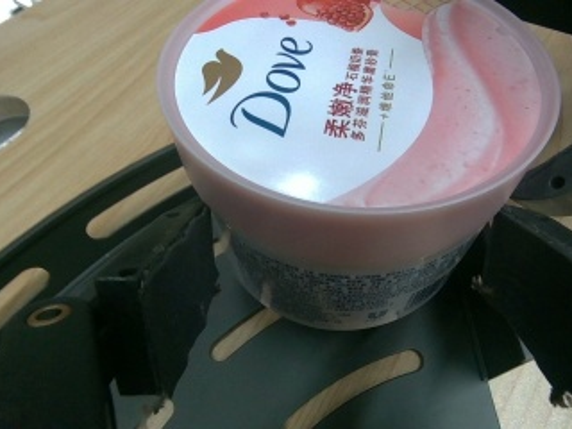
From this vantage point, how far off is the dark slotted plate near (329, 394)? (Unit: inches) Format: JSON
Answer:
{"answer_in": 5.6}
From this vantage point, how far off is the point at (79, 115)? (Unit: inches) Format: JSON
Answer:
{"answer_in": 9.4}
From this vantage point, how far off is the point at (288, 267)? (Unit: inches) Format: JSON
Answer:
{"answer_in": 3.2}
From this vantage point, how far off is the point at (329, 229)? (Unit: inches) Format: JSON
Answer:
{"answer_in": 2.6}
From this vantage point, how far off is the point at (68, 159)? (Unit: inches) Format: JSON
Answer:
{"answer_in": 8.7}
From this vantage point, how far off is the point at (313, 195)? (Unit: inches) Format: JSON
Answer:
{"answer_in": 2.5}
